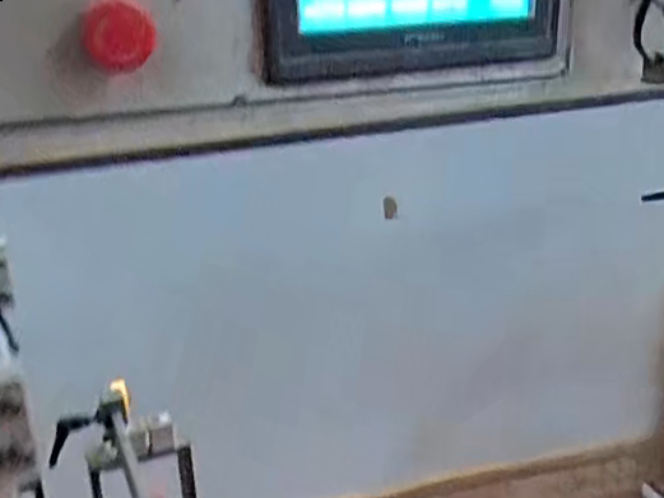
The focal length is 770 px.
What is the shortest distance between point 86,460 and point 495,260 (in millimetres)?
865

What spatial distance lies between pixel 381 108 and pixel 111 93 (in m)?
0.160

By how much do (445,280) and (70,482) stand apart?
86.6 centimetres

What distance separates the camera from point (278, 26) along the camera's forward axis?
40.6cm

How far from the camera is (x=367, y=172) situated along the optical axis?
115.8 centimetres

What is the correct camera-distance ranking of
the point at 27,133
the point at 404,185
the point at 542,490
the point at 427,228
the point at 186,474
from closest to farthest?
1. the point at 27,133
2. the point at 186,474
3. the point at 404,185
4. the point at 427,228
5. the point at 542,490

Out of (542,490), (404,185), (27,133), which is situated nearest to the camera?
(27,133)

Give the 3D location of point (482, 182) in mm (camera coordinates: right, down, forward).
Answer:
(224, -99, 1147)

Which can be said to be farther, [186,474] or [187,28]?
[186,474]

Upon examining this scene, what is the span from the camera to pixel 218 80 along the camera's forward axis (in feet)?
1.352

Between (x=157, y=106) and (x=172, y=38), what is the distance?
0.118ft

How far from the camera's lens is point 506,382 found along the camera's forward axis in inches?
74.27

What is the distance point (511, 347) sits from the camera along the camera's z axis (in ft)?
5.839

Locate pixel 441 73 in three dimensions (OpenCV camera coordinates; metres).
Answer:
(0.067, -0.108, 0.475)

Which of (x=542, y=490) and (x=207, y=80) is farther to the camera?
(x=542, y=490)

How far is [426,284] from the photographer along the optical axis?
1542 mm

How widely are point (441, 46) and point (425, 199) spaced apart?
79.1cm

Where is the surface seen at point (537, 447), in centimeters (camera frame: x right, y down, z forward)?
(55.1, 53.3, 205.7)

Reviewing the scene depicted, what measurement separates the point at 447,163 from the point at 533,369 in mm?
936

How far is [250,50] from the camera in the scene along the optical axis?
0.411 meters

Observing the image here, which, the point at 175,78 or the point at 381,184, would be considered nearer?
the point at 175,78

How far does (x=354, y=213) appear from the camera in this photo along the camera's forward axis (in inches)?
51.82

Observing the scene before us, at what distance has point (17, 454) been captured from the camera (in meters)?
0.494
